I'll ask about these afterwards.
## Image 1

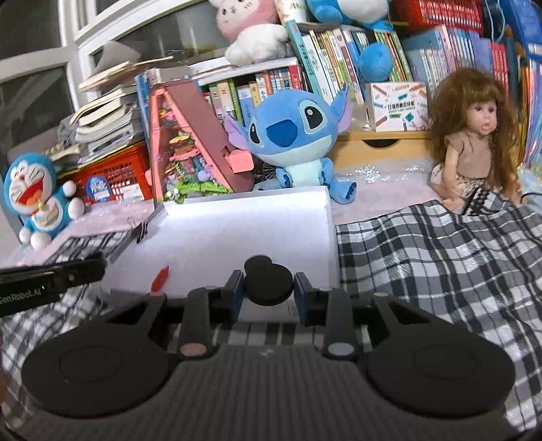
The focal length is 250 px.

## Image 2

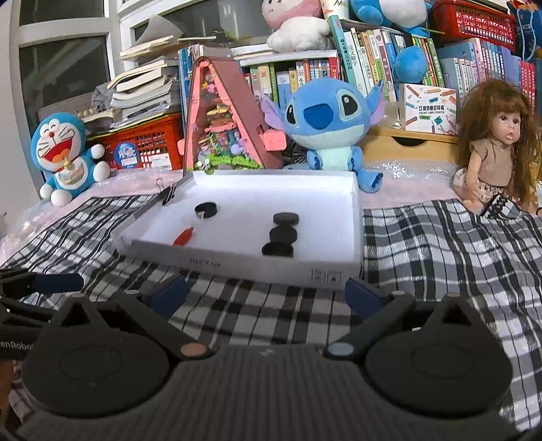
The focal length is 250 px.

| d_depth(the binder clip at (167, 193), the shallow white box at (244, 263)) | 0.167m |
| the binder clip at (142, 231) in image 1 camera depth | 0.380m |
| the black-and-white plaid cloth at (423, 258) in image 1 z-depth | 0.241m |
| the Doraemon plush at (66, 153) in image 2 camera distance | 0.484m |
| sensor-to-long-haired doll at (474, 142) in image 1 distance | 0.308m |
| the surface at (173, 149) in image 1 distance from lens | 0.420m |
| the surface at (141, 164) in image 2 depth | 0.608m |
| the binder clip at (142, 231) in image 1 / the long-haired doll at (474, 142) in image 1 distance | 0.579m |
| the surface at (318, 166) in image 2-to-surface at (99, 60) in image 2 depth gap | 0.214m |
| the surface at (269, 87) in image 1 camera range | 0.457m |
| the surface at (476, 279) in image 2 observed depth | 0.199m |
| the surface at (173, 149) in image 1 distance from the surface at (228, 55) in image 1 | 0.251m |
